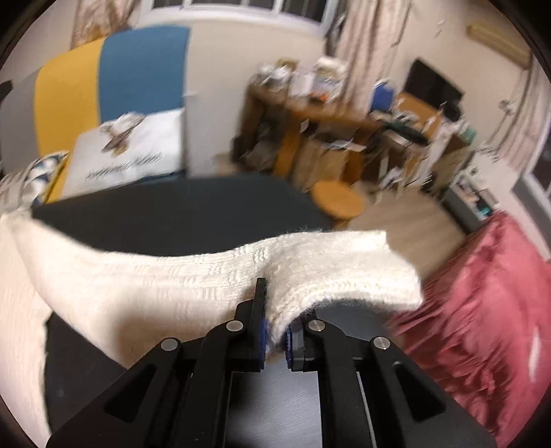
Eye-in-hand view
Of the cluttered desk at pixel (327, 114) and the dark bed at pixel (172, 214), the lower depth value goes to the dark bed.
In this image, the depth of the round wooden stool at pixel (339, 203) is roughly 33.8 in.
Along the optical axis, the spot at pixel (411, 243) is offset behind the spot at pixel (99, 306) by 39.5 in.
Between the spot at pixel (276, 56) and the spot at pixel (392, 161), the more distant from the lens is the spot at pixel (392, 161).
The depth at the spot at pixel (165, 284) is 5.8 in.
The distance separating the round wooden stool at pixel (339, 203) and the spot at pixel (411, 243) is roughly 26.8 in.
The range from the camera to the spot at pixel (275, 144) is 42.0 in.
